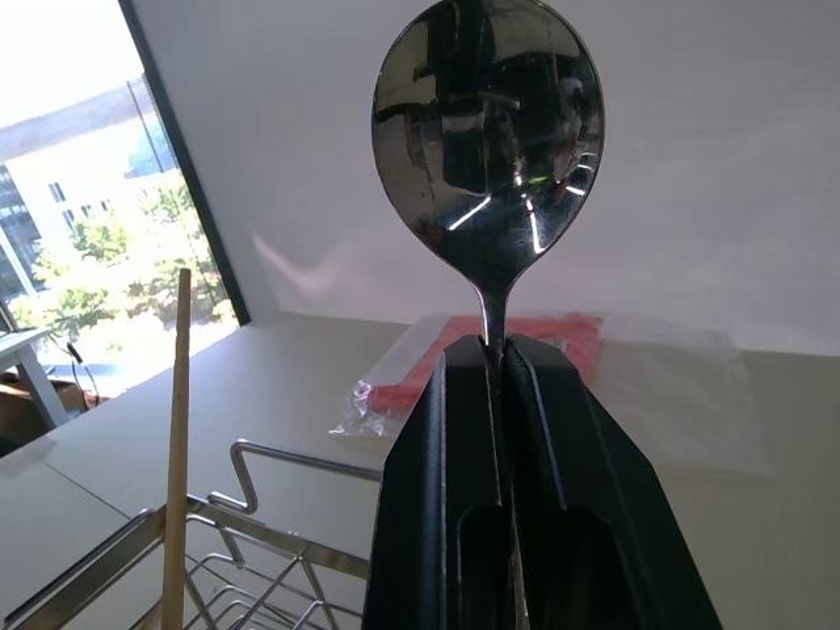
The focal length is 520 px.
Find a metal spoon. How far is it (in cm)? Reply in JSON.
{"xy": [488, 117], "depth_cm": 10.3}
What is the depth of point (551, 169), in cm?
10.4
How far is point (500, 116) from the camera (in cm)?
10.2
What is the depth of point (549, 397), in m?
0.07
